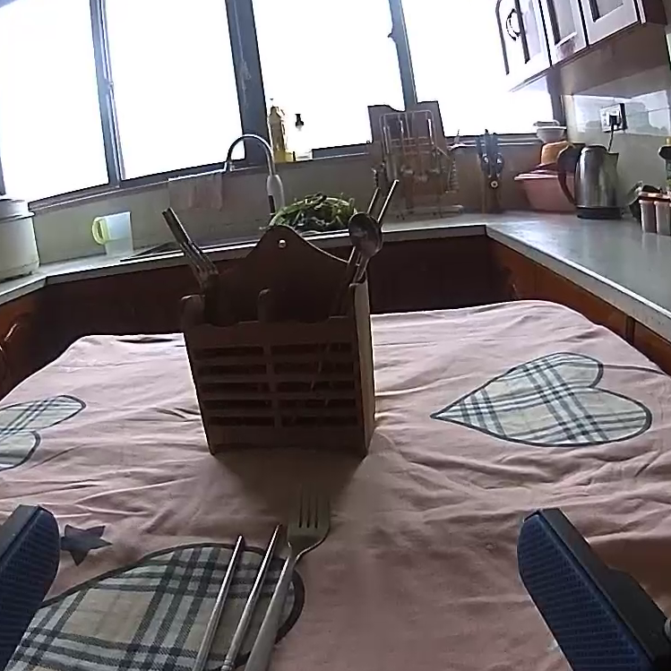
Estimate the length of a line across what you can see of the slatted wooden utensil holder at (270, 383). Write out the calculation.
Real size ~ 19.0 cm
Edge pixels: (273, 229), (282, 447)
Apparent size = sqrt((282 - 273)**2 + (447 - 229)**2) = 218 px
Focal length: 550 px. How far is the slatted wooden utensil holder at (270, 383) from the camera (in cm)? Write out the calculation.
Distance from the camera = focal length * real size / apparent size = 550 * 19.0 / 218 = 47.9 cm
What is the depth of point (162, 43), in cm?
218.9
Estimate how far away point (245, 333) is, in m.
0.443
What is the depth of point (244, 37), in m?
2.119
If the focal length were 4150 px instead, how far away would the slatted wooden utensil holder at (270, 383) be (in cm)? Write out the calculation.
Distance from the camera = focal length * real size / apparent size = 4150 * 19.0 / 218 = 361.7 cm
